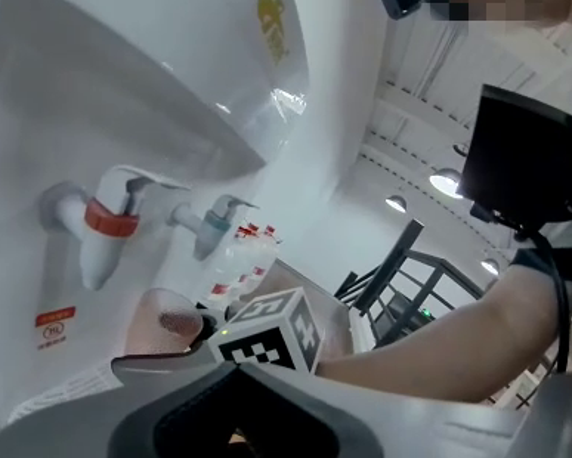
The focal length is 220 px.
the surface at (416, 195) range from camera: 4.66 m
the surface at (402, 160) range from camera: 4.05 m
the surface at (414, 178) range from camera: 4.39 m
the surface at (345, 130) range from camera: 2.52 m
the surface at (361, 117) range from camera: 2.88 m
